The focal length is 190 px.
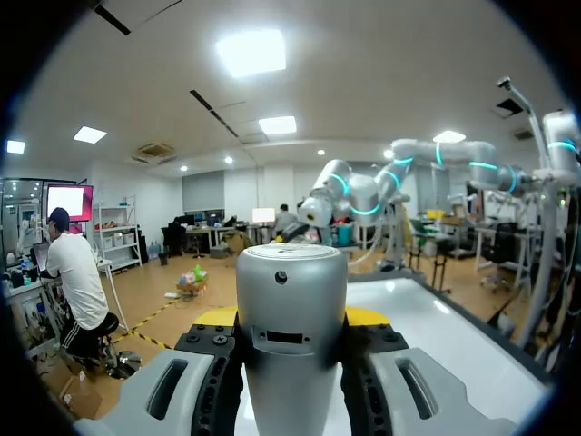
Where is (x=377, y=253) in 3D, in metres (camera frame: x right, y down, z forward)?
(1.876, 0.663, 4.100)

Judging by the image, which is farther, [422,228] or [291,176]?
[291,176]

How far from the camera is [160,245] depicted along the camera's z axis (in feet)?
14.581

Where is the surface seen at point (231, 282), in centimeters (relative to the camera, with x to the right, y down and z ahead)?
(-104.0, 92.6, 291.0)

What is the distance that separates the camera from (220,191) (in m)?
5.186

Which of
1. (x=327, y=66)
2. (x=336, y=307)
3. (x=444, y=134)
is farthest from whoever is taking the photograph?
(x=444, y=134)

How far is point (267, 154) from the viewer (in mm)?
4441

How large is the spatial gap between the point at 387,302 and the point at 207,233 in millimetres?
5303

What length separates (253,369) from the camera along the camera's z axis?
2.83 inches

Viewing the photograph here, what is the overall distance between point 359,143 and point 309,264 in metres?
4.368

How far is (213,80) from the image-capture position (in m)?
1.579

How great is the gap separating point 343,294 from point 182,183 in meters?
6.427

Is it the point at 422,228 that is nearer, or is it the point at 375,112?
the point at 422,228

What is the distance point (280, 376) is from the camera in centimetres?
6.6

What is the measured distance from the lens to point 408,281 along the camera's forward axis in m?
0.667

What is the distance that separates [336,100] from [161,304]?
3.661 m

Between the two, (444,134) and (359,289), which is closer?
(359,289)

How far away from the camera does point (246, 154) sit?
170.28 inches

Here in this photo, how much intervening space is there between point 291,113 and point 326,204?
2764 mm

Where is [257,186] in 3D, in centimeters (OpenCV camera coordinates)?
(-103.4, -104.7, 513.0)

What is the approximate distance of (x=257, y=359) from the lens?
0.228 ft

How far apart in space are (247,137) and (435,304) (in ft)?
12.845

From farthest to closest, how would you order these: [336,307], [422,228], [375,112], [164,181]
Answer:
[164,181], [375,112], [422,228], [336,307]
